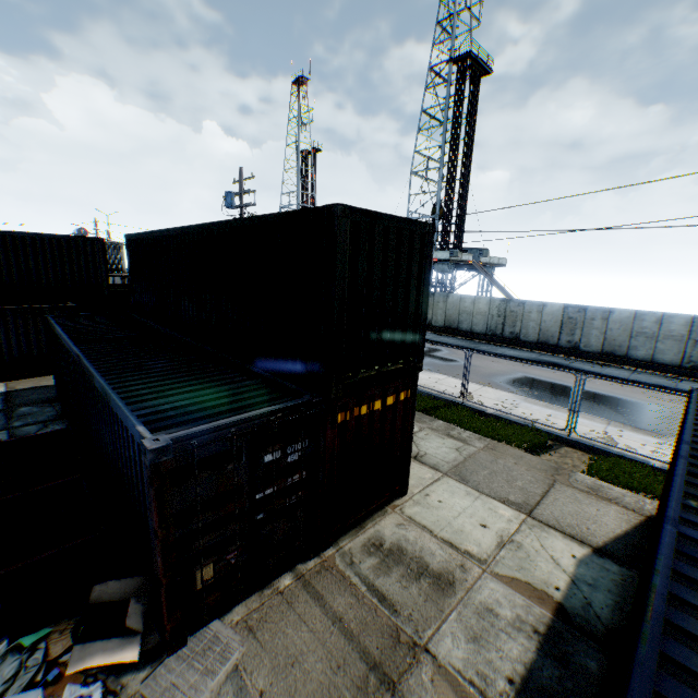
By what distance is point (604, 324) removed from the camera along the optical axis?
21.4 meters

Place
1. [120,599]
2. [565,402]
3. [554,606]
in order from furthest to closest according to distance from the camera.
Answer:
[565,402] → [554,606] → [120,599]

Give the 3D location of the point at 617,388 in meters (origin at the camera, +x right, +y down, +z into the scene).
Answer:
(13.41, 1.99, 17.41)

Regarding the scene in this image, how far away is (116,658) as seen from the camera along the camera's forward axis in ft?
13.8

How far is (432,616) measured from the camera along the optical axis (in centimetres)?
529

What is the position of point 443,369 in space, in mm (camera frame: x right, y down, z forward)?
(5292, 1132, 19578)

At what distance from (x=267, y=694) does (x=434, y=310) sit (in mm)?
27859

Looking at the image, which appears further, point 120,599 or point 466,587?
point 466,587

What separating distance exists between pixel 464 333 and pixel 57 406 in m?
25.3

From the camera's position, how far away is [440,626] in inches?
203

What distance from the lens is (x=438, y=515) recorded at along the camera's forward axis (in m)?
7.50

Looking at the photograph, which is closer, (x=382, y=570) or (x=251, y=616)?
(x=251, y=616)

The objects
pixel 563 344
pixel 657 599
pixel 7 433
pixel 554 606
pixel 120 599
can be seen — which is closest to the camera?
pixel 657 599

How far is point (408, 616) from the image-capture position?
527 centimetres

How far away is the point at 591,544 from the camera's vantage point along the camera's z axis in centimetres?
686

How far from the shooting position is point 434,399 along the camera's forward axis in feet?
46.1

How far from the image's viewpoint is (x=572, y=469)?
32.3 ft

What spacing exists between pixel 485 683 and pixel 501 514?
3.59m

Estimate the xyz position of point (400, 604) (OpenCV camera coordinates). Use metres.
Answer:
(0.81, 4.00, 5.46)

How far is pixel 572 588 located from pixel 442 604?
2.32m

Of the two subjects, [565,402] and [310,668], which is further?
[565,402]

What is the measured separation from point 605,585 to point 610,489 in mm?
3503

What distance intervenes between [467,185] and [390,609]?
40.8 meters
